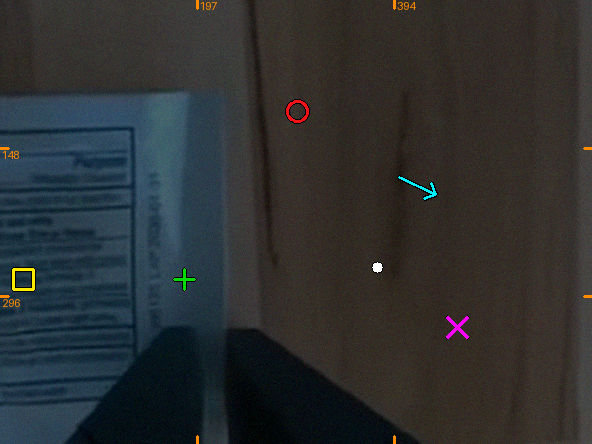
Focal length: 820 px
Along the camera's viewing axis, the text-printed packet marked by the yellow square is 10 cm out.
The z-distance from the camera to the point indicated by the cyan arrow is 10 cm.
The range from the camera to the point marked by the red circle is 10 cm.
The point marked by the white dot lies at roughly 10 cm from the camera.
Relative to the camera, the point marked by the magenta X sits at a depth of 11 cm.
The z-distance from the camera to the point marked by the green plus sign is 10 cm.
